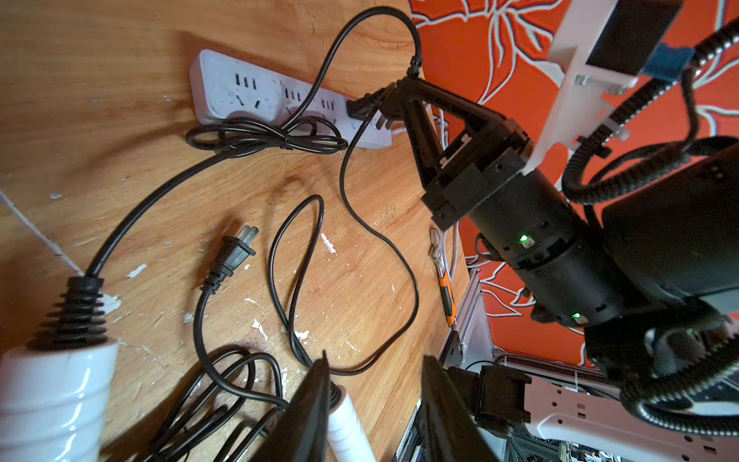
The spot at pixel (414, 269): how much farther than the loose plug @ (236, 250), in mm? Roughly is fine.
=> roughly 250 mm
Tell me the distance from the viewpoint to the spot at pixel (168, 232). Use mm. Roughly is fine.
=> roughly 175 mm
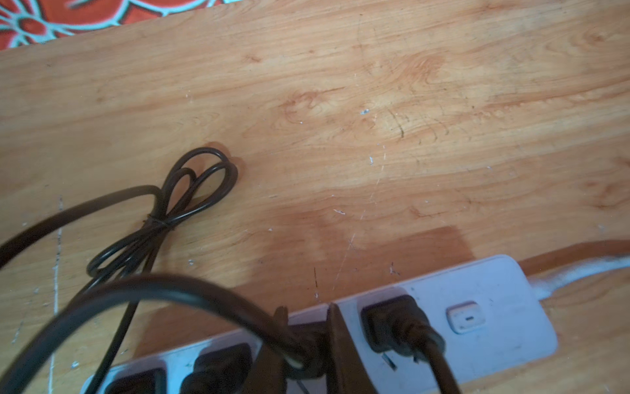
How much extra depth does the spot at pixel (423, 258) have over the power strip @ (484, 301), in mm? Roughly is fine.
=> roughly 29 mm
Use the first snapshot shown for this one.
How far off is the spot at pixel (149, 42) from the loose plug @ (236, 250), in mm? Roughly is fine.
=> roughly 142 mm
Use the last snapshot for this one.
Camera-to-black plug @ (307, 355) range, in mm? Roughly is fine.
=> roughly 69 mm
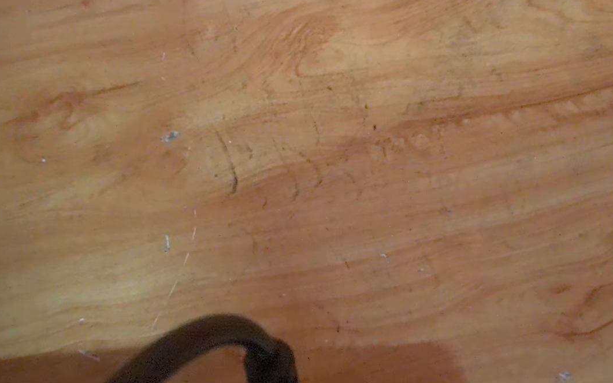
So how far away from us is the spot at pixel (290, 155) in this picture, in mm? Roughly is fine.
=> roughly 168 mm
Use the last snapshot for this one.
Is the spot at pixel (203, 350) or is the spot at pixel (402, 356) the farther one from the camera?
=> the spot at pixel (402, 356)
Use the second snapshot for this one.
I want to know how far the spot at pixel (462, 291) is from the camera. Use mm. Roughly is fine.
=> roughly 122 mm
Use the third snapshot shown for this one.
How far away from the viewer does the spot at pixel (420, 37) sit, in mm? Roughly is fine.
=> roughly 191 mm
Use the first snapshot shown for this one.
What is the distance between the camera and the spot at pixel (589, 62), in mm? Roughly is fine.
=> roughly 144 mm
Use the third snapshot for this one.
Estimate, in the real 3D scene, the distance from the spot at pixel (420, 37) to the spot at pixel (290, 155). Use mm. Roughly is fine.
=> roughly 85 mm
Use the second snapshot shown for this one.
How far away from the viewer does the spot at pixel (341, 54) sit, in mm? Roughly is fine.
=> roughly 211 mm
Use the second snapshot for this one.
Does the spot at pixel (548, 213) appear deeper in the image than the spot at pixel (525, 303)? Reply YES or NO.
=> YES
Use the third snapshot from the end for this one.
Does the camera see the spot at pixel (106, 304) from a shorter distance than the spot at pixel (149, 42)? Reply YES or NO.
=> YES
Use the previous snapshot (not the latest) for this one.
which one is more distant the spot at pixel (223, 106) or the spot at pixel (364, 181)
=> the spot at pixel (223, 106)
